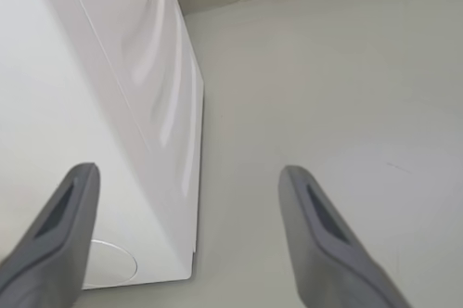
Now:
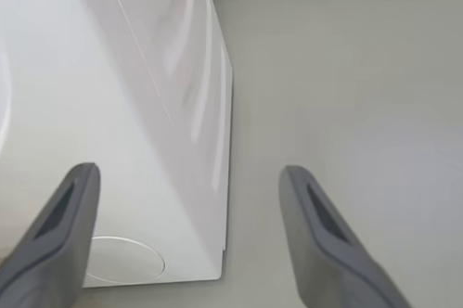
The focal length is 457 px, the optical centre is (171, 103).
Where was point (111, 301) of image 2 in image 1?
[87, 303]
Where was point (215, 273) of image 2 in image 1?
[186, 273]
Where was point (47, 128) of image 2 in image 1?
[23, 136]
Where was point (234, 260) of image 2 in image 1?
[204, 261]
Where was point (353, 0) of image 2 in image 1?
[317, 16]
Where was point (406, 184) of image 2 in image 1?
[363, 186]
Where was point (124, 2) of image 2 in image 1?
[94, 19]
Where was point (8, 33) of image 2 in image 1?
out of view
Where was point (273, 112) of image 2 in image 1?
[241, 122]
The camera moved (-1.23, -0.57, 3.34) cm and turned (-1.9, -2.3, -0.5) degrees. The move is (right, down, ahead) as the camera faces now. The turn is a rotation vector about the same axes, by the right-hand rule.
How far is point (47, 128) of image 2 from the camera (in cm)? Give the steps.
Same point in image 1: (23, 136)
Lens distortion: small
With the camera's turn undone = (23, 136) rotated by (1.9, 2.3, 0.5) degrees = (43, 119)
Parallax in y = 119 - 128 = -9 px, too small to triangulate
Depth ≈ 36.7 cm
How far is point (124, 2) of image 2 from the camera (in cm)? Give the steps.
Same point in image 1: (94, 19)
Lens distortion: small
With the camera's turn undone = (94, 19) rotated by (1.9, 2.3, 0.5) degrees = (113, 3)
Parallax in x = 113 - 124 = -11 px
Pixels from centre = 113 - 171 = -58 px
Depth = (focal length × move right - pixels from centre × move ahead) / parallax = (457 × (-1.23) - (-58) × 3.34) / (-11) = (-562.11 - (-193.72)) / (-11) = -368.39 / (-11) = 33.5 cm
